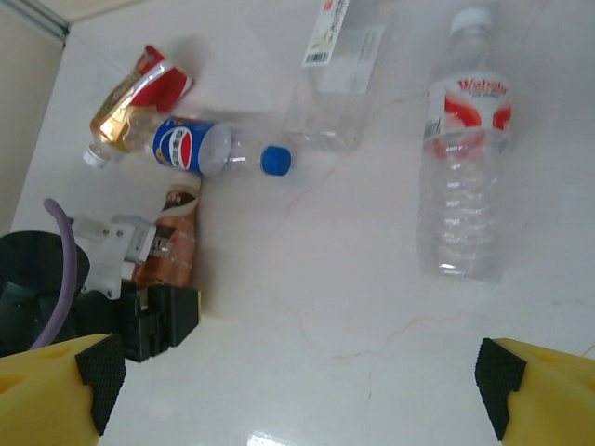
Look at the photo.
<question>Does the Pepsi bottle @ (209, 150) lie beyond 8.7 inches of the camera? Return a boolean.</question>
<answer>True</answer>
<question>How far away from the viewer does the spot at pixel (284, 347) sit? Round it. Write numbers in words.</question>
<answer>Fourteen inches.</answer>
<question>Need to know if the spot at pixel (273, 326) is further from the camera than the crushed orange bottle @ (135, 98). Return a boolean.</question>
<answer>False</answer>
